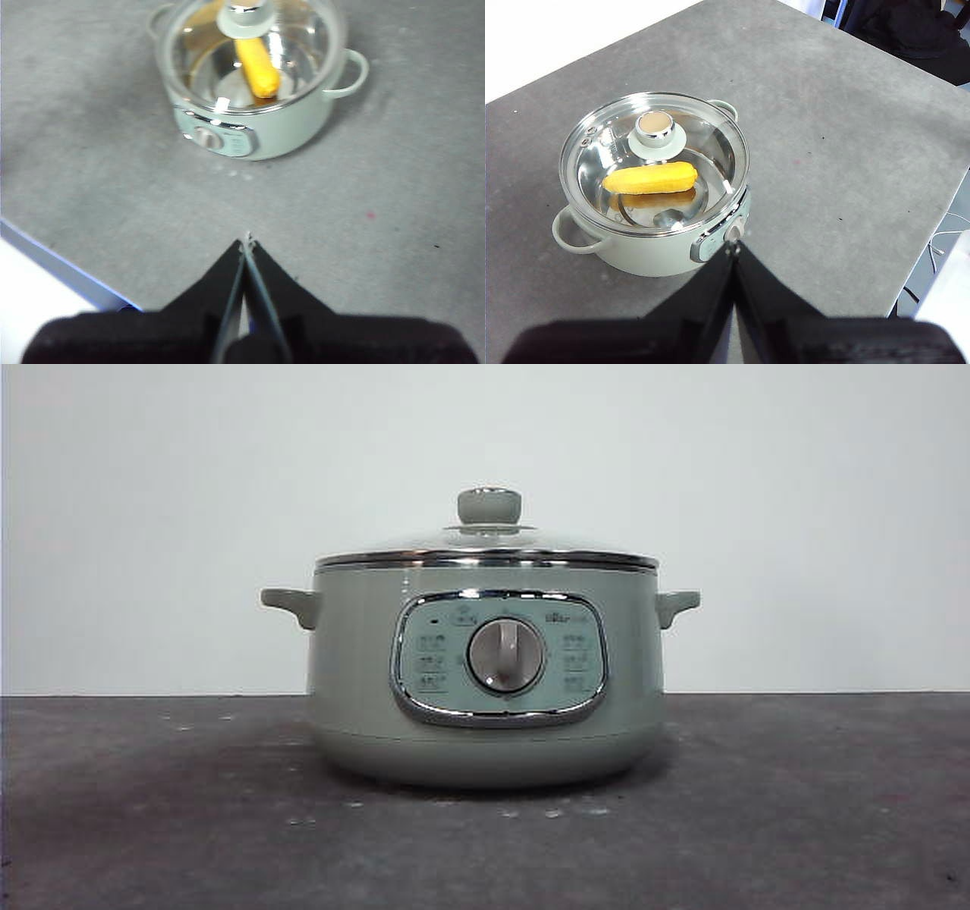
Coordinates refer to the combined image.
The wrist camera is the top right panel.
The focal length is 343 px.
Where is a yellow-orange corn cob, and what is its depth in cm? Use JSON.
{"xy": [650, 178], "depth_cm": 47.8}
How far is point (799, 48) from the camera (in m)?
0.861
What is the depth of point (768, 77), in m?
0.785
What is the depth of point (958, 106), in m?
0.762
